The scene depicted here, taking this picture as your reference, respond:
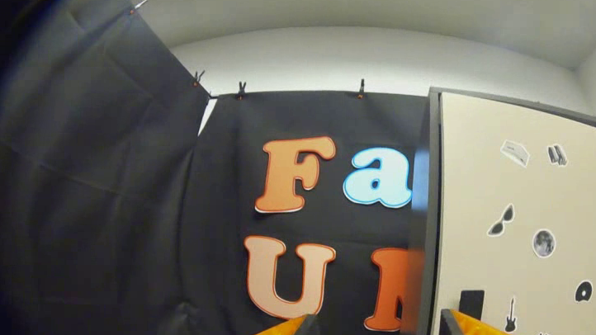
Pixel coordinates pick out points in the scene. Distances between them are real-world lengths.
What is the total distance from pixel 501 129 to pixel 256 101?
3.360ft

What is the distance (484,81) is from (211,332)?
8.082 ft

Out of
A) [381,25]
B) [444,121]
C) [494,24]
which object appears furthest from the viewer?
[381,25]

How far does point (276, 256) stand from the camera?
2.574 ft

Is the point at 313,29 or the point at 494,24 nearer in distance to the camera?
the point at 494,24

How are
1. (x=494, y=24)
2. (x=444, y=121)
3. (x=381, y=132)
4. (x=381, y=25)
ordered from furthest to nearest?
(x=381, y=25) → (x=494, y=24) → (x=381, y=132) → (x=444, y=121)

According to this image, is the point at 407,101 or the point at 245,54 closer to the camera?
the point at 407,101

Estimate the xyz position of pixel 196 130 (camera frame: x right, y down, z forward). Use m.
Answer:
(-0.466, -0.190, 1.117)

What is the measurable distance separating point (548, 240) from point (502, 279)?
0.340 ft

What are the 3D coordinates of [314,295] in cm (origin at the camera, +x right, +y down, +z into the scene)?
(2.8, 42.1, 69.0)

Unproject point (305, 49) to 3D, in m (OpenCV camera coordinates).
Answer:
(-0.013, -1.157, 2.107)

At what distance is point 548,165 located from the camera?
27.3 cm

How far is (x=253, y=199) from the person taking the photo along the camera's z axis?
0.906 meters

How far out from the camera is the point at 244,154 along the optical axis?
3.338 feet

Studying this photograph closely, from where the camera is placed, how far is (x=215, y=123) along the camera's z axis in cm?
113.6

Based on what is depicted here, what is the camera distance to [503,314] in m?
0.218

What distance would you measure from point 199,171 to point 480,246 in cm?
98.4

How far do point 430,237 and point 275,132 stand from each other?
2.680 feet

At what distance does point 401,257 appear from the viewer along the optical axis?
25.22 inches

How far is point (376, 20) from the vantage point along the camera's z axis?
2.001 meters

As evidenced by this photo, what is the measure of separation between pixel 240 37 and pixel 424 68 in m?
1.853

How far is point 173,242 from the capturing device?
0.855 meters

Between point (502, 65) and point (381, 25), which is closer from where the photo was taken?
point (502, 65)
